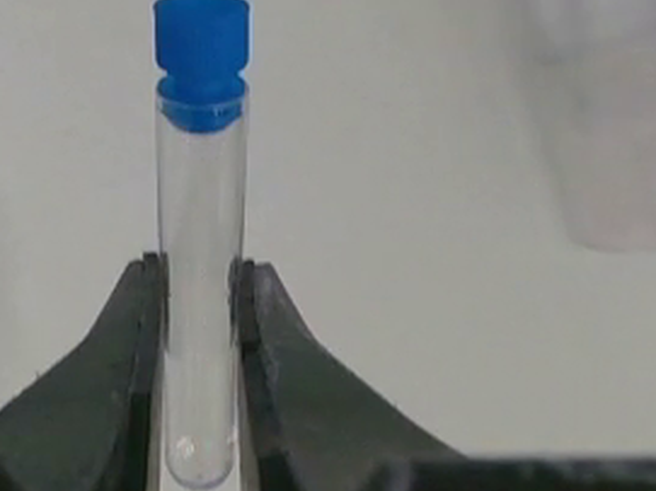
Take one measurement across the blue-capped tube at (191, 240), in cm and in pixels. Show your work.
Actual span ≈ 1.2 cm
Edge pixels: (160, 240), (240, 240)
Apparent span = 240 − 160 = 80 px
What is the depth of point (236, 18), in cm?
12.4
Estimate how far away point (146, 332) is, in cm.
11.2
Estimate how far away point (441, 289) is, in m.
0.335
